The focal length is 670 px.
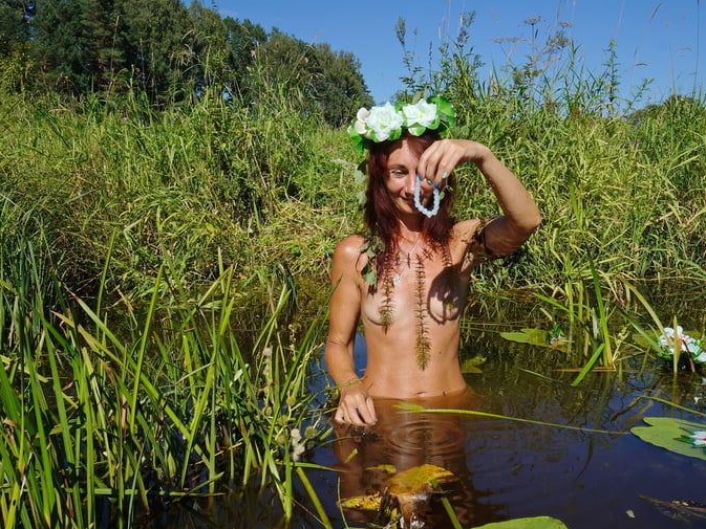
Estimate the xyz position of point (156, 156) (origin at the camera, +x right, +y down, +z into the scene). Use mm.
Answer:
(-1541, -857, 5496)

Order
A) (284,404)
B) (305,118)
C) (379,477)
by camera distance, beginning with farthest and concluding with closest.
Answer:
1. (305,118)
2. (284,404)
3. (379,477)

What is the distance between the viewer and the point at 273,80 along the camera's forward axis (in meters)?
6.33

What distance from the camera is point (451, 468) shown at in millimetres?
2400

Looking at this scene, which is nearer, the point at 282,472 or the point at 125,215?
the point at 282,472

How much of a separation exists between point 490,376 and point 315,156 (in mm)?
3353

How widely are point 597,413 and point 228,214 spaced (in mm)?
3424

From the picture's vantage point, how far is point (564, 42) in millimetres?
5221

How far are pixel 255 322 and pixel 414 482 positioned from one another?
7.95ft

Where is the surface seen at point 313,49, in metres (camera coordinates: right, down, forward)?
(-0.35, -1.96, 6.18)

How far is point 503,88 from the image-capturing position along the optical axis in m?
4.98

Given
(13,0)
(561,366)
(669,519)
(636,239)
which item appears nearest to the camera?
(669,519)

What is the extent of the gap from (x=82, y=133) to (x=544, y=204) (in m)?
4.01

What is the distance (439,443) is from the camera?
259 cm

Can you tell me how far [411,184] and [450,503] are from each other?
4.13ft

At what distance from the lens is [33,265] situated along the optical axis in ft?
6.12

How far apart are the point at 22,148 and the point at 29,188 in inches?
36.8

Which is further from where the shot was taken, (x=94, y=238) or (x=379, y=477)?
(x=94, y=238)

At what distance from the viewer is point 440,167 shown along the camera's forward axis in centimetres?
216

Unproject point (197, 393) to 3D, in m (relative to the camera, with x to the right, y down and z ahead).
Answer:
(-0.51, 0.43, 2.29)

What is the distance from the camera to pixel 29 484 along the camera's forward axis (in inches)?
60.0

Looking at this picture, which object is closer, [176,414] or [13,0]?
[176,414]

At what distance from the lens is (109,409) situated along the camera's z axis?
207 centimetres
